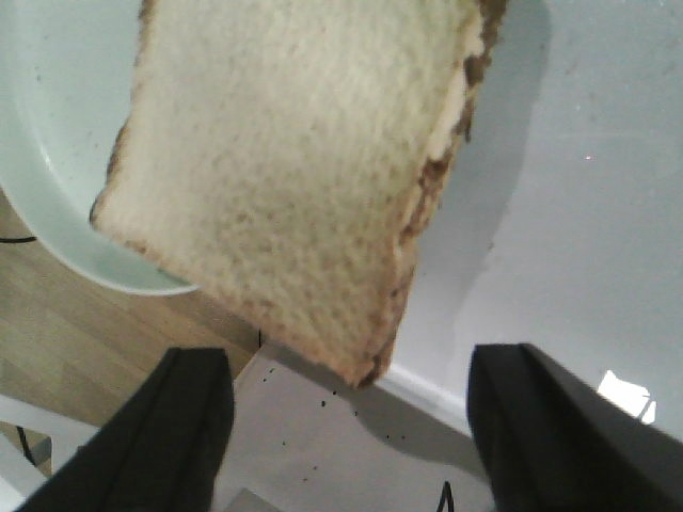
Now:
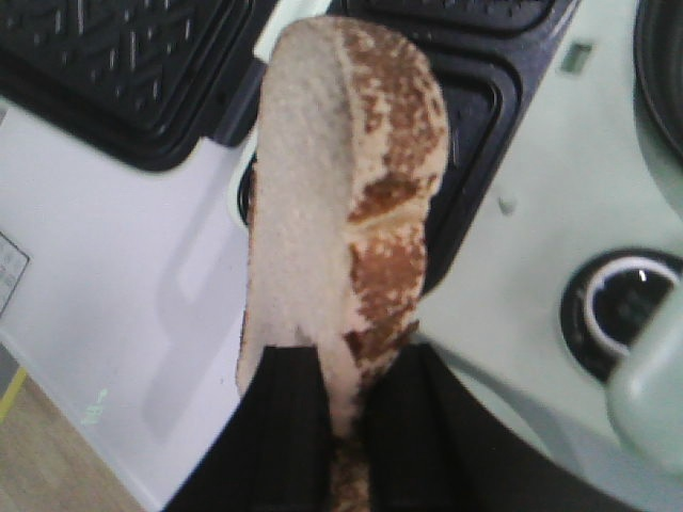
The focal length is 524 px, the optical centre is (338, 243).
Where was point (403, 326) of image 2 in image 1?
moved
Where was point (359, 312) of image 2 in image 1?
moved
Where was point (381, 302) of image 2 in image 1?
moved
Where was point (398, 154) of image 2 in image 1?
moved
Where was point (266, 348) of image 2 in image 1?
on the gripper
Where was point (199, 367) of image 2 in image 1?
out of view
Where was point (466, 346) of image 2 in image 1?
out of view
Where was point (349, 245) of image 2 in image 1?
moved
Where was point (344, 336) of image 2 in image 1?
moved
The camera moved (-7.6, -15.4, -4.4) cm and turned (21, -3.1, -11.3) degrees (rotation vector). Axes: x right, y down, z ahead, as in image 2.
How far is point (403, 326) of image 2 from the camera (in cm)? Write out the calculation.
In image 1: it moved, so can't triangulate
Estimated depth ≈ 9.6 cm
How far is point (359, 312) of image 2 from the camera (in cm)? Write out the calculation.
In image 1: it moved, so can't triangulate
Estimated depth ≈ 9.2 cm
